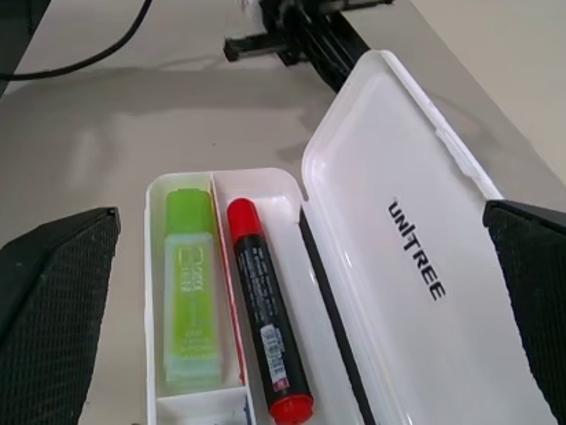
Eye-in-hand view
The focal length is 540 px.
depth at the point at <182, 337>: 0.255 metres
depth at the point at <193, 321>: 0.260 metres
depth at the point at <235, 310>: 0.267 metres
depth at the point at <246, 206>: 0.315 metres
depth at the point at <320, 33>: 0.335 metres
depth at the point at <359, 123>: 0.290 metres
